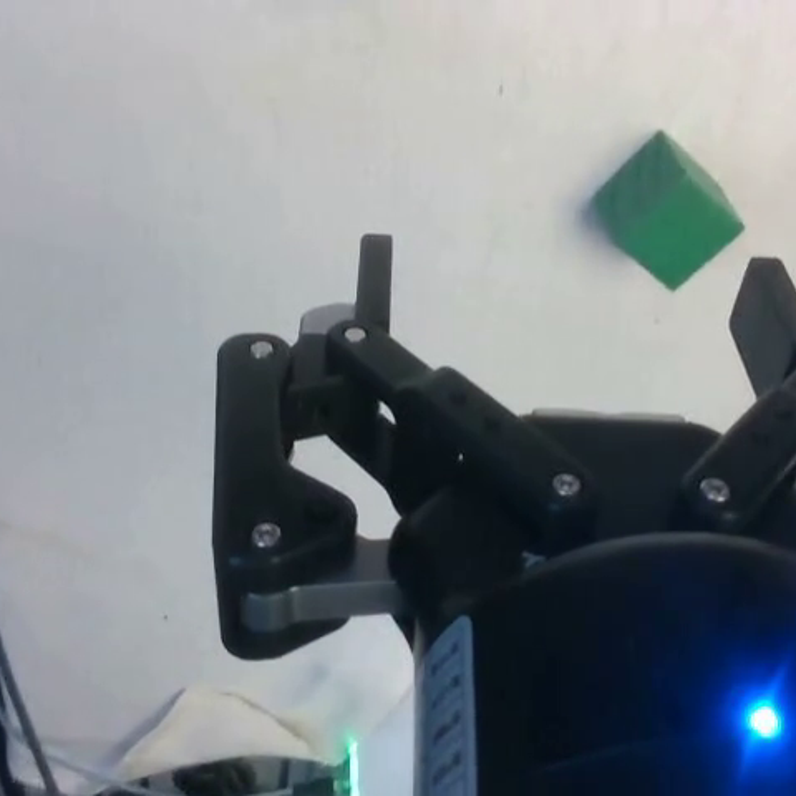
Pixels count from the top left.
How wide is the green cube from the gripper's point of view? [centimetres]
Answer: around 7.0 cm
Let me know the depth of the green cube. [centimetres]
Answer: around 50.4 cm
